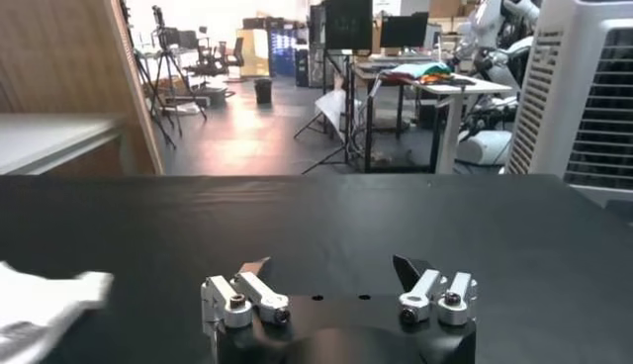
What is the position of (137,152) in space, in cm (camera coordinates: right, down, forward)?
(-68.1, -13.0, 122.1)

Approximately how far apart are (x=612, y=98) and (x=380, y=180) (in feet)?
2.582

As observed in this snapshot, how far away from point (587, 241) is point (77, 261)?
0.654 metres

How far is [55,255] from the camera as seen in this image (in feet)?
1.379

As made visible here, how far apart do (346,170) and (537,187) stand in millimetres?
2027

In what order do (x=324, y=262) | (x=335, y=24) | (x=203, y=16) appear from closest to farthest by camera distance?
1. (x=324, y=262)
2. (x=335, y=24)
3. (x=203, y=16)

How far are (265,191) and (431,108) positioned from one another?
3538 mm

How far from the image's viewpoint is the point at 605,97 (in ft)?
2.907

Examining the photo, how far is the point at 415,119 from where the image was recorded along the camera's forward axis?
3747mm

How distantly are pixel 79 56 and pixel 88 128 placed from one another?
471 millimetres

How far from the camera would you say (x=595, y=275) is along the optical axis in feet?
1.193

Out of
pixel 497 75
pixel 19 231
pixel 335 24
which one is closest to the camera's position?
pixel 19 231

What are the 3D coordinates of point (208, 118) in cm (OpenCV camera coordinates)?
(-146.2, -91.7, 430.9)

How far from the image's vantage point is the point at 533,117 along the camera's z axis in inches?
43.63

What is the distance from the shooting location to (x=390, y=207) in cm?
51.0

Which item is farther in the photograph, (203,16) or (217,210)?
(203,16)

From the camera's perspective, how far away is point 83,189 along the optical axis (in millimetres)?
594

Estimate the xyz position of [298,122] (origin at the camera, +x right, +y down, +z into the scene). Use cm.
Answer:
(-24.9, -80.6, 403.3)

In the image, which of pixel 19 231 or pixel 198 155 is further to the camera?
pixel 198 155

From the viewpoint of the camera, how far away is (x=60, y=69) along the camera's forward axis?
4.212 feet

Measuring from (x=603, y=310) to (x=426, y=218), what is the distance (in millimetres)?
216

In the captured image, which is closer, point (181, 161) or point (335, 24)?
point (335, 24)

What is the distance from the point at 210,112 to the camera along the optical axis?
4.597 metres
